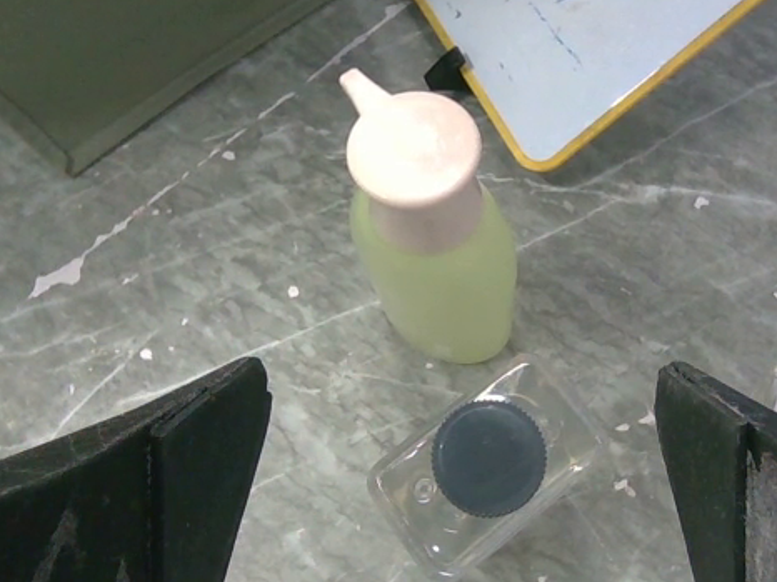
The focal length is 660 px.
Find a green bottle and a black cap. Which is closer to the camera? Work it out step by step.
Green bottle: pixel (434, 240), depth ≈ 25.4 cm
Black cap: pixel (491, 452), depth ≈ 19.8 cm
Depths: 19.8 < 25.4
Closer: black cap
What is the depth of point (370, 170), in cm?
22.8
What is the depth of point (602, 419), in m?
0.379
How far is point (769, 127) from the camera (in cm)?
44.6
